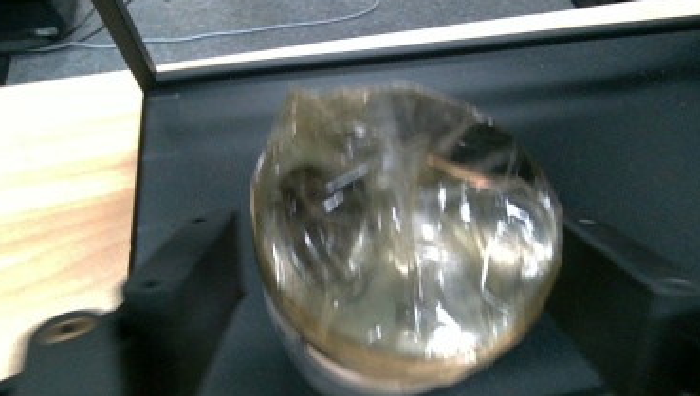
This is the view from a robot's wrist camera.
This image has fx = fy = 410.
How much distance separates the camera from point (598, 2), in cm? 125.3 cm
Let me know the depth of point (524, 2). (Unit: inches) 52.5 in
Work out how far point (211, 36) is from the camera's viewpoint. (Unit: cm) 121.0 cm
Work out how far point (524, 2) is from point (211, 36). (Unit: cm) 98.9 cm
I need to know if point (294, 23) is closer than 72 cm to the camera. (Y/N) N
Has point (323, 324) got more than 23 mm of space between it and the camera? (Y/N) Y
